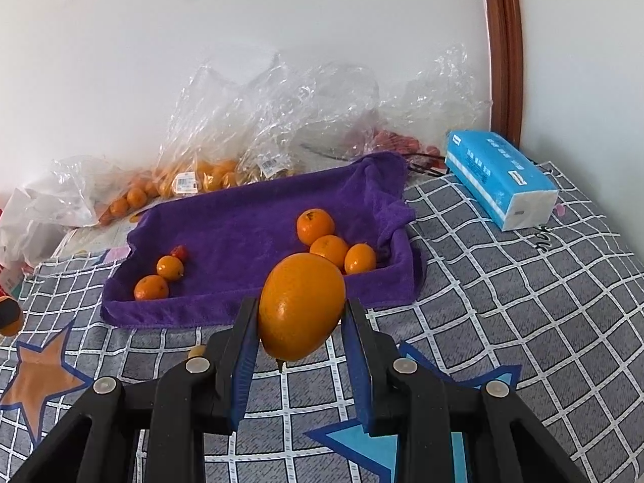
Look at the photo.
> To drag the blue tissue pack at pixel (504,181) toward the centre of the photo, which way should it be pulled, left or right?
left
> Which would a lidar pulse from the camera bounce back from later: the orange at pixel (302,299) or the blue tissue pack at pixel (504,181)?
the blue tissue pack
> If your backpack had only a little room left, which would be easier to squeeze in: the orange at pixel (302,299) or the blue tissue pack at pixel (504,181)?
the orange
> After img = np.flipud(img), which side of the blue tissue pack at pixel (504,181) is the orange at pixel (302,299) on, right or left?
left
